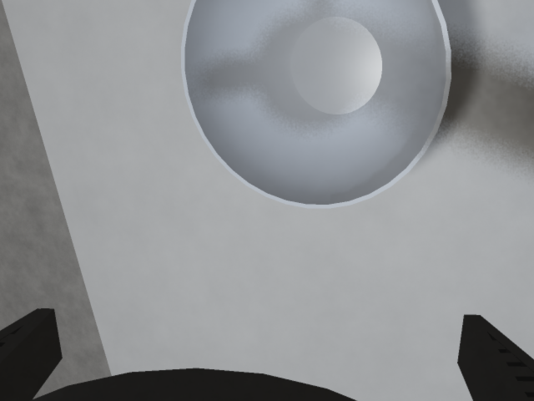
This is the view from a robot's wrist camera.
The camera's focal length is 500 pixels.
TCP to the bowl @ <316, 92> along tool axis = 31.0 centimetres.
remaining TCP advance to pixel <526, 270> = 26.0 centimetres.
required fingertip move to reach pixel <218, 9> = Left 5.5 centimetres, up 8.4 centimetres and forward 28.1 centimetres.
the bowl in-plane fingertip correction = Right 1.6 centimetres and up 2.2 centimetres.
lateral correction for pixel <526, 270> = Right.
